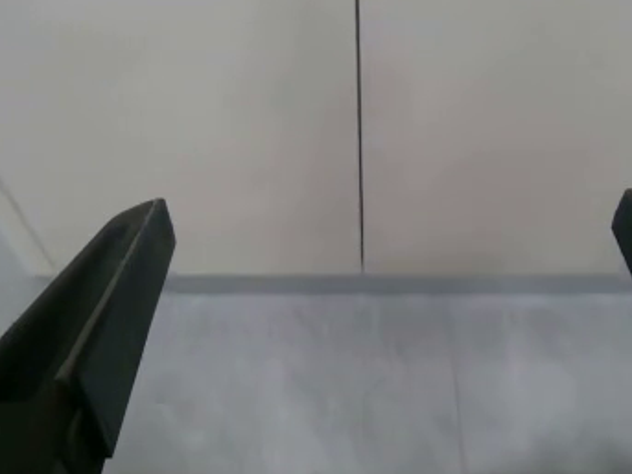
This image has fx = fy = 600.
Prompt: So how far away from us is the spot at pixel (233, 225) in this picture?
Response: The range from the camera to the spot at pixel (233, 225) is 29.3 inches.

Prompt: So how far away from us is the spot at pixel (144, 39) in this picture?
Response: The range from the camera to the spot at pixel (144, 39) is 21.6 inches.

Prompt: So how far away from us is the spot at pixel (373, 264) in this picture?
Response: The range from the camera to the spot at pixel (373, 264) is 31.2 inches.

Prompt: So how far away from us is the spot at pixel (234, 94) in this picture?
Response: The range from the camera to the spot at pixel (234, 94) is 23.3 inches.

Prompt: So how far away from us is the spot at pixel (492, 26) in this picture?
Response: The range from the camera to the spot at pixel (492, 26) is 20.3 inches.

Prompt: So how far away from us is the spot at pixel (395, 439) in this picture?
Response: The range from the camera to the spot at pixel (395, 439) is 31.2 inches.

